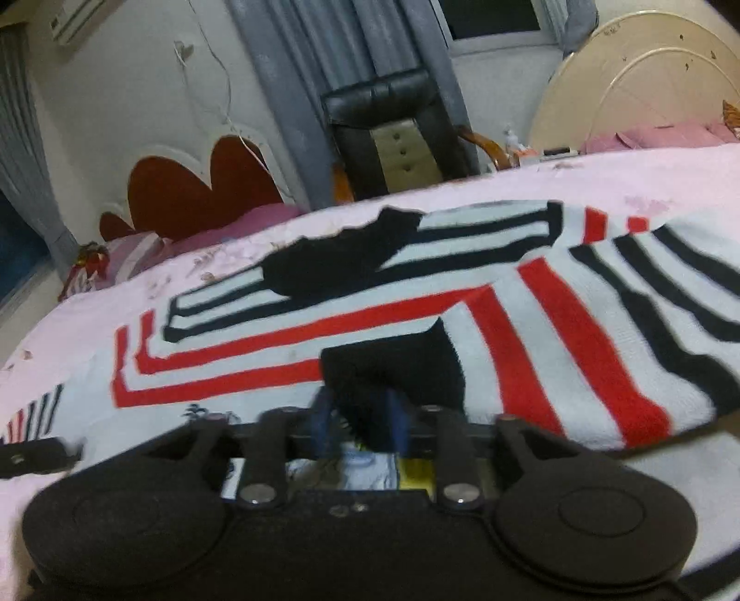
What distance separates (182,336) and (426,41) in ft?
4.519

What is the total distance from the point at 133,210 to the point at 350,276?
207.4 cm

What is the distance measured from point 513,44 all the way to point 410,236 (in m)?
1.530

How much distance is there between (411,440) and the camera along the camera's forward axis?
90 millimetres

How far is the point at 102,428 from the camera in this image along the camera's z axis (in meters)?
0.237

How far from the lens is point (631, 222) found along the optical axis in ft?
0.684

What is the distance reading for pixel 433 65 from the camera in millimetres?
1072

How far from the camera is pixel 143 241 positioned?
148.2 cm

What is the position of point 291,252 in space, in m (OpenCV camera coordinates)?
(-0.072, -0.066, 0.346)

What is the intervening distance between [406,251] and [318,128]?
1312 mm

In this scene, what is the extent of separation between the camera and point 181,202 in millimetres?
1647

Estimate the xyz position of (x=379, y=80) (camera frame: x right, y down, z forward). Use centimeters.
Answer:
(6.9, -90.1, 109.1)

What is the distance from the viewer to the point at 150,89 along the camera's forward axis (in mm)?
1283

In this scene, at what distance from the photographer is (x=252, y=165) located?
1507 mm

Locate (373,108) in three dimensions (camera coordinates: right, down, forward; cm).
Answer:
(4.3, -76.7, 111.0)

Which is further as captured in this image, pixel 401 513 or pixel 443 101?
pixel 443 101

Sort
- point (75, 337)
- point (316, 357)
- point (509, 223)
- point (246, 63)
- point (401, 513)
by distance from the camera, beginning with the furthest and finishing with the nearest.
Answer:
point (246, 63)
point (75, 337)
point (509, 223)
point (316, 357)
point (401, 513)

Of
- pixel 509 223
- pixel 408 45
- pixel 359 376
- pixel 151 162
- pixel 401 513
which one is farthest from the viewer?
pixel 151 162

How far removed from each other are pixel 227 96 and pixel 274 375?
5.509 feet

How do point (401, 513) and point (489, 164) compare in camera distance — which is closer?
point (401, 513)

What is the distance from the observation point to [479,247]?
25.1cm

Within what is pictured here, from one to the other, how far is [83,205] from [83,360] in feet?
7.119

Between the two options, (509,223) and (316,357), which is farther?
(509,223)
